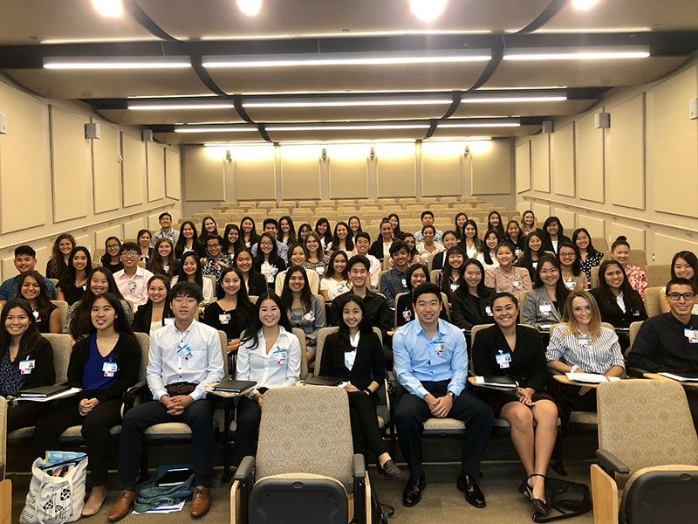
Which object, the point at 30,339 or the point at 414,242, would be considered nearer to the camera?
the point at 30,339

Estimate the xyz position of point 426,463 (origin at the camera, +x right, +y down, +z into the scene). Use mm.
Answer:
(506, 1319, 3725)

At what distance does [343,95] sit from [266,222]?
100 inches

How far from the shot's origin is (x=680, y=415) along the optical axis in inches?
107

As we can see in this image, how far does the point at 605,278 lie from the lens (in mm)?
4578

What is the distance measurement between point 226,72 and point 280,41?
0.84m

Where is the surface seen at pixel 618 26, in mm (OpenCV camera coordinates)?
(2783, -2431, 5871)

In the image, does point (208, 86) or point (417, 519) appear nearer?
point (417, 519)

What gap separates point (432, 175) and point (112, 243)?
425 inches

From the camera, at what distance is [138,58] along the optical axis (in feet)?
20.5

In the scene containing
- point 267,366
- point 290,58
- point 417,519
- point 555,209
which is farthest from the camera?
point 555,209

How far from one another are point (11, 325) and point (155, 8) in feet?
10.3

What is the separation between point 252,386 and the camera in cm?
329

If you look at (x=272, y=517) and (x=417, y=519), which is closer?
(x=272, y=517)

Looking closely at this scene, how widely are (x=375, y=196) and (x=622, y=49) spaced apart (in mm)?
9728

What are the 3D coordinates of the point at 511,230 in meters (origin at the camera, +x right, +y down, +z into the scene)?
(2.18, -0.43, 7.62)

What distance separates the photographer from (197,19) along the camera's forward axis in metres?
5.52

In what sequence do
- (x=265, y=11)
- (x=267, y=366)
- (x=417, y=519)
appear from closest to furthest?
(x=417, y=519) < (x=267, y=366) < (x=265, y=11)

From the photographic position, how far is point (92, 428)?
3211 mm

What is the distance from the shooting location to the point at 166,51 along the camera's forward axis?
20.5ft

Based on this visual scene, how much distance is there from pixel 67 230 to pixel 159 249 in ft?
9.63

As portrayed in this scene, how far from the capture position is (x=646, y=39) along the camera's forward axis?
622cm

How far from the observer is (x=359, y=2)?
5129mm
